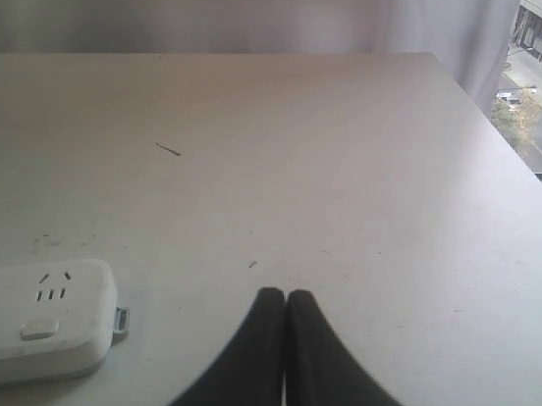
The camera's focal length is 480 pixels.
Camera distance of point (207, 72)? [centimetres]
Close to 64.4 centimetres.

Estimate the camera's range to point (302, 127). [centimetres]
51.6 centimetres, roughly.

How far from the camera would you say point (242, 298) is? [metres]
Depth: 0.319 metres.

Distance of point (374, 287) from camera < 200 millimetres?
No.

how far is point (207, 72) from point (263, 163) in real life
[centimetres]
Estimated: 24.3 centimetres.

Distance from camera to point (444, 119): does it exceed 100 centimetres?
No.

